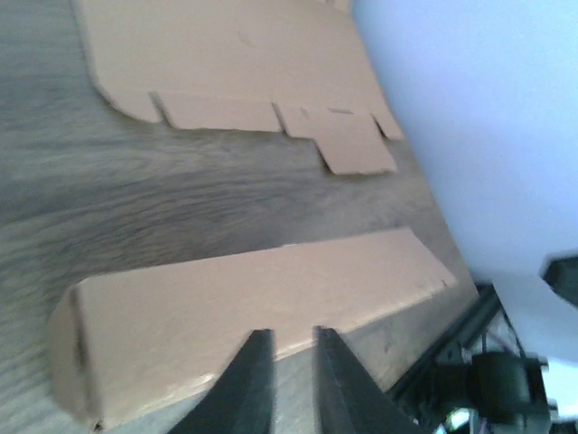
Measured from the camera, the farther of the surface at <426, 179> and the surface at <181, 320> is the surface at <426, 179>.
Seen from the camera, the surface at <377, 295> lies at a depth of 24.3cm.
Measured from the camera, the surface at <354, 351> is 46.6cm away.
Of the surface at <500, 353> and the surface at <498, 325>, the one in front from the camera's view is the surface at <500, 353>.
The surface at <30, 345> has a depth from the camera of 27.4cm.
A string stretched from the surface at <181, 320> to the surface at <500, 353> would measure 43.9cm.
